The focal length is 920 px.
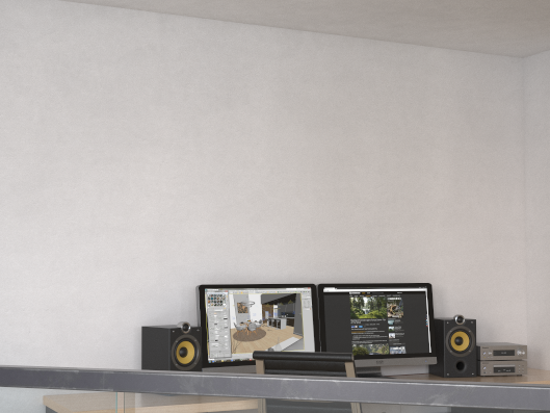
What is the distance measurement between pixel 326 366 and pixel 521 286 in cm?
219

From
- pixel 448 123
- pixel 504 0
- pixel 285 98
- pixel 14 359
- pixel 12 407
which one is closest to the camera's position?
pixel 12 407

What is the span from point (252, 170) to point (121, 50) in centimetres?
94

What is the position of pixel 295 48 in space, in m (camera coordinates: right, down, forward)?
(0.12, -0.88, 5.18)

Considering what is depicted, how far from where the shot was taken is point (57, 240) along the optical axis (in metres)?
4.52

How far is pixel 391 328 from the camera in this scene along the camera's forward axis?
515 cm

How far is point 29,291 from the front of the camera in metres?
4.44

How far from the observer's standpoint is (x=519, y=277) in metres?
5.78

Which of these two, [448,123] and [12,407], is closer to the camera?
[12,407]

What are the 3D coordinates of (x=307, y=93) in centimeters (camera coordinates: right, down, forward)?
(18, -63, 520)

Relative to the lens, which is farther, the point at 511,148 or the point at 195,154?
the point at 511,148

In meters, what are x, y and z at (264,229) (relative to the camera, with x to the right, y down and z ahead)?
(-0.06, 0.13, 5.02)

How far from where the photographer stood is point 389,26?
16.9 ft

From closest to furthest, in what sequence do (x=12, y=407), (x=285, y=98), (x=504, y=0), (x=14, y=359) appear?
(x=12, y=407) → (x=14, y=359) → (x=504, y=0) → (x=285, y=98)

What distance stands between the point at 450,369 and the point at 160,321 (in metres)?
1.68

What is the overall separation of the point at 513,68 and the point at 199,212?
7.65ft

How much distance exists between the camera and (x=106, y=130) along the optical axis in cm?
467

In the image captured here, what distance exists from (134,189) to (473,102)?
2.25 metres

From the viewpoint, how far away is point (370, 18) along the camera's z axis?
4968 mm

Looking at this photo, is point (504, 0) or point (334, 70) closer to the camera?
point (504, 0)

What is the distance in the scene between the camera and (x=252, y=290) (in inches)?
190

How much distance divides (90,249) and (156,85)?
36.1 inches

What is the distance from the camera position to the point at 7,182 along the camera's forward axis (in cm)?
443
